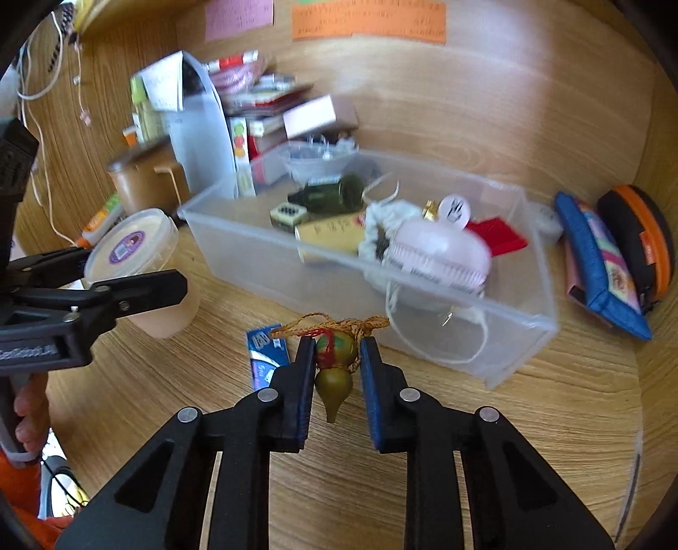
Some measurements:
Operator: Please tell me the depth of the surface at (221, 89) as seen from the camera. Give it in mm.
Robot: 247
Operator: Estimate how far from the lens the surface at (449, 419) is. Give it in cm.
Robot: 6.7
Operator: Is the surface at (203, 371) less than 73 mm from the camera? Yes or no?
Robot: No
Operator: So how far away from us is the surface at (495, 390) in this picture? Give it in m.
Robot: 0.147
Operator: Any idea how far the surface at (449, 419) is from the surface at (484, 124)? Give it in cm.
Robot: 33.8
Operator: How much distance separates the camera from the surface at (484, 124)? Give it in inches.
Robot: 9.7
